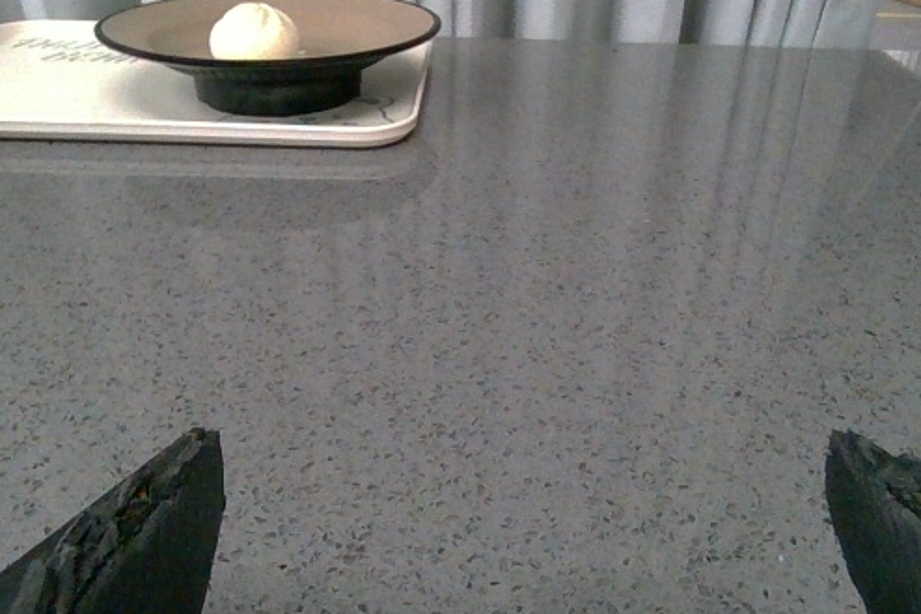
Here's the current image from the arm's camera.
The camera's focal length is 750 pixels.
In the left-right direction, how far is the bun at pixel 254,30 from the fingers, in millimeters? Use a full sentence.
Seen from the wrist camera, the bun at pixel 254,30 is offset from the fingertips by 131 mm left.
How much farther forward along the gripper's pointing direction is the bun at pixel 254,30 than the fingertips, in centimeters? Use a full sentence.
The fingertips would come level with the bun at pixel 254,30 after a forward move of 40.5 cm.
